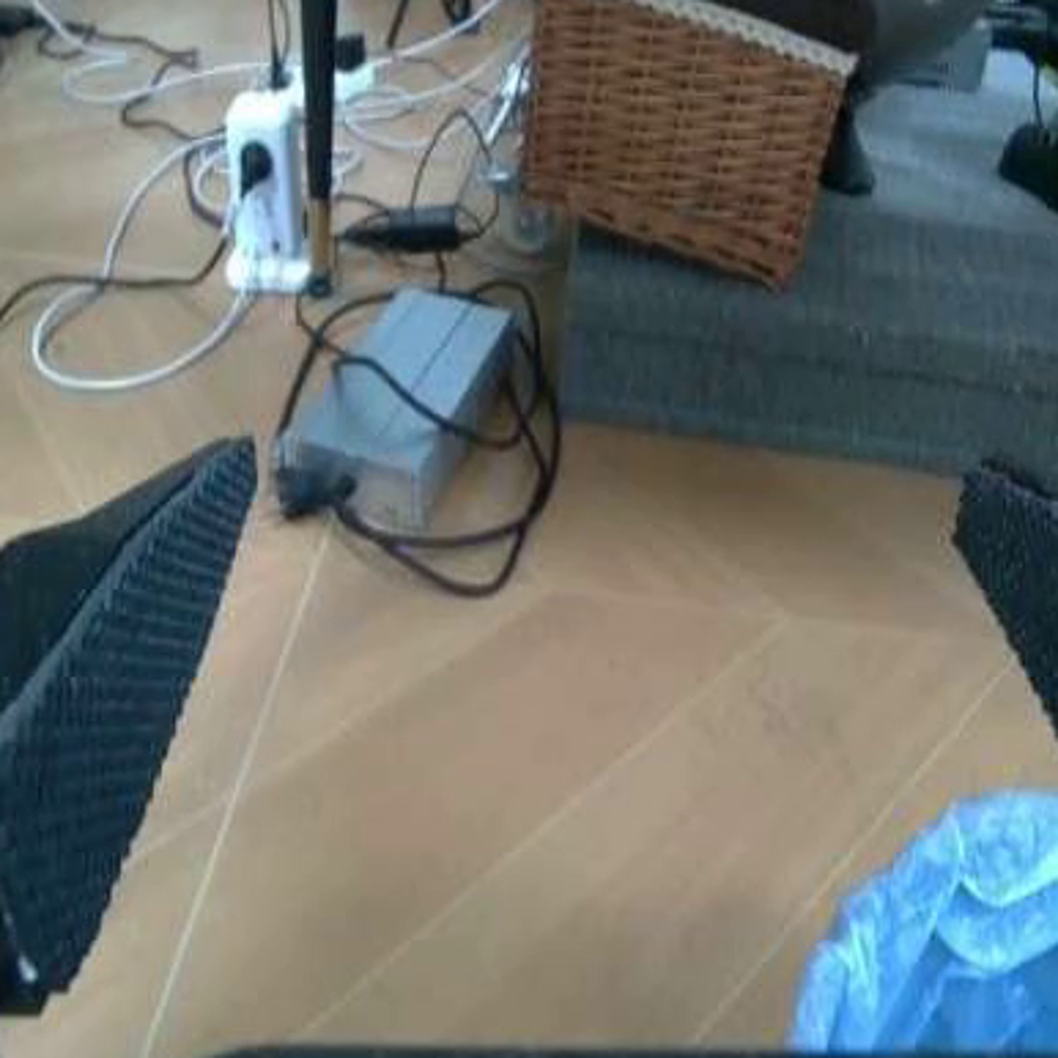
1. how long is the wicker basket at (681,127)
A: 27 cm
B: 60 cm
A: 27 cm
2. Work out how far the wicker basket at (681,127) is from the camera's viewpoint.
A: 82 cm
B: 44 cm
A: 82 cm
